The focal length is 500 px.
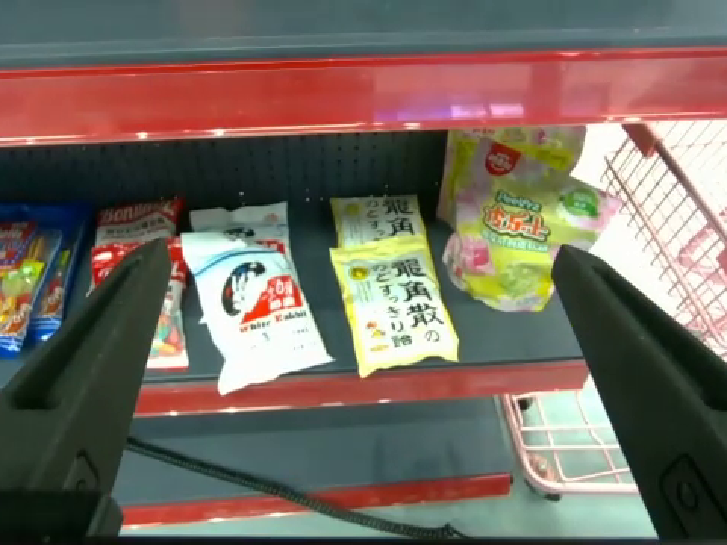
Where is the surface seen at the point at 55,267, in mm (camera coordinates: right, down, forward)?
(-398, -7, 611)

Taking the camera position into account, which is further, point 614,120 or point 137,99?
point 614,120

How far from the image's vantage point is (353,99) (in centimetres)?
26.3

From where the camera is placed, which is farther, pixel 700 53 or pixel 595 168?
pixel 595 168

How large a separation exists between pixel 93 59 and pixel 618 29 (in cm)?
27.7

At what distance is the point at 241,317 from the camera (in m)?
0.567

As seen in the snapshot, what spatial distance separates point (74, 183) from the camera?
2.136 ft

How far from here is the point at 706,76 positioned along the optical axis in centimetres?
28.9

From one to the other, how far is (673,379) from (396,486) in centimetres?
83.5

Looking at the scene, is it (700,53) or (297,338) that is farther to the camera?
(297,338)

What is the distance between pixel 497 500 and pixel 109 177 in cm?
88.5

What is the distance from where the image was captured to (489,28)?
0.900 feet

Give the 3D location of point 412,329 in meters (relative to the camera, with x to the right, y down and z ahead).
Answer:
(0.057, 0.068, 0.596)

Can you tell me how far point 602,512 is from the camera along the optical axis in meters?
0.981

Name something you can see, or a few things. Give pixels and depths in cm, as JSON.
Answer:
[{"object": "yellow bag", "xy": [397, 288], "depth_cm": 62.7}, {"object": "pale green bag", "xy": [509, 220], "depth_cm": 57.2}, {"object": "white bag", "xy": [253, 295], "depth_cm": 57.1}]

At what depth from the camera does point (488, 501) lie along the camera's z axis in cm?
96.4

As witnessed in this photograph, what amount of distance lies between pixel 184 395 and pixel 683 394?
1.758ft

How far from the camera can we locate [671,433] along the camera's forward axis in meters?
0.088
